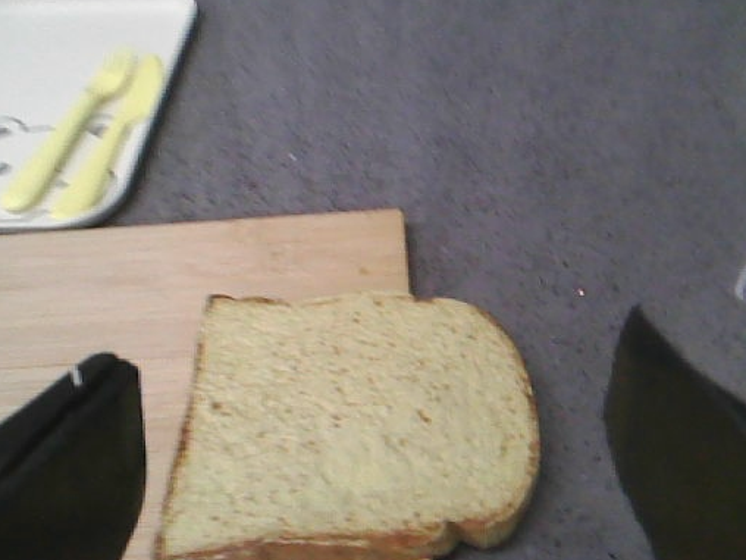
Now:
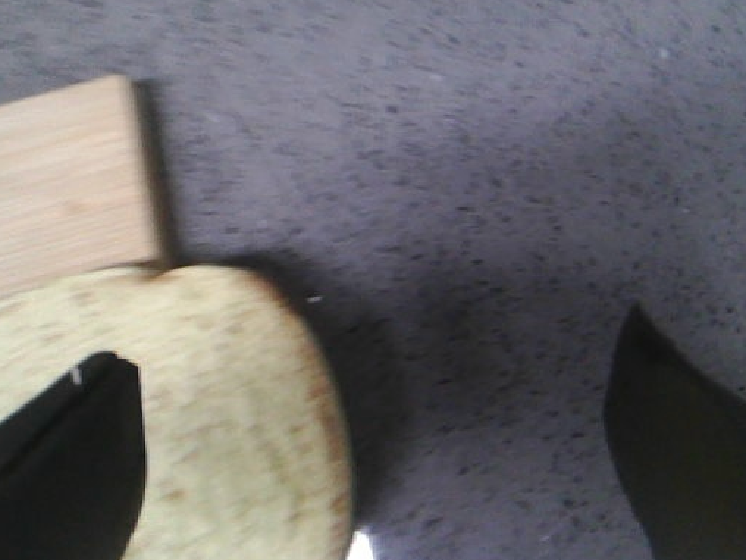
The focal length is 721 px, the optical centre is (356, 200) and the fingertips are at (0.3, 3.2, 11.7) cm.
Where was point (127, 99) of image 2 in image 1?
[400, 222]
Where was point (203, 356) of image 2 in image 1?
[450, 347]
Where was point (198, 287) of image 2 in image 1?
[448, 309]
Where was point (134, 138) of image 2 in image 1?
[402, 242]
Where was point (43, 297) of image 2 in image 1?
[353, 298]
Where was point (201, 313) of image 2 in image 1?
[451, 324]
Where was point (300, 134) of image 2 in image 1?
[497, 266]
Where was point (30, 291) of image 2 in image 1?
[345, 294]
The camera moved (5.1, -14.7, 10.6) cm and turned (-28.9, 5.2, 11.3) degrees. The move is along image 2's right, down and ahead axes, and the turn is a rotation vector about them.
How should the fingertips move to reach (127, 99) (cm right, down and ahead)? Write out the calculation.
Match in image 1: (400, 222)
Lens distortion: small
With the camera's turn undone = (400, 222) rotated by (28.9, -5.2, -11.3) degrees = (299, -171)
Parallax in y = -171 - 99 = -270 px
Pixels from centre = -171 - 200 = -371 px
Depth = (focal length × move down - pixels from centre × move ahead) / parallax = (721 × (-14.7) - (-371) × 10.6) / (-270) = (-10598.7 - (-3932.6)) / (-270) = -6666.1 / (-270) = 24.7 cm
Right of the camera = (x - centre x) × depth / focal length = (127 - 356) × 24.7 / 721 = -7.8 cm
Down from the camera = (y - centre y) × depth / focal length = (99 - 200) × 24.7 / 721 = -3.5 cm
Offset = (right, down, depth) - fingertips = (-7.8, -3.5, 24.7) - (0.3, 3.2, 11.7) = (-8.1, -6.7, 13.0) cm
Between the fingers? no
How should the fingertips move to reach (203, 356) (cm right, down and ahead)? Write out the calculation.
Match in image 1: (450, 347)
Lens distortion: small
With the camera's turn undone = (450, 347) rotated by (28.9, -5.2, -11.3) degrees = (375, -39)
Parallax in y = -39 - 356 = -395 px
Pixels from centre = -39 - 200 = -239 px
Depth = (focal length × move down - pixels from centre × move ahead) / parallax = (721 × (-14.7) - (-239) × 10.6) / (-395) = (-10598.7 - (-2533.4)) / (-395) = -8065.3 / (-395) = 20.4 cm
Right of the camera = (x - centre x) × depth / focal length = (203 - 356) × 20.4 / 721 = -4.3 cm
Down from the camera = (y - centre y) × depth / focal length = (356 - 200) × 20.4 / 721 = 4.4 cm
Offset = (right, down, depth) - fingertips = (-4.3, 4.4, 20.4) - (0.3, 3.2, 11.7) = (-4.6, 1.2, 8.7) cm
Between the fingers? no
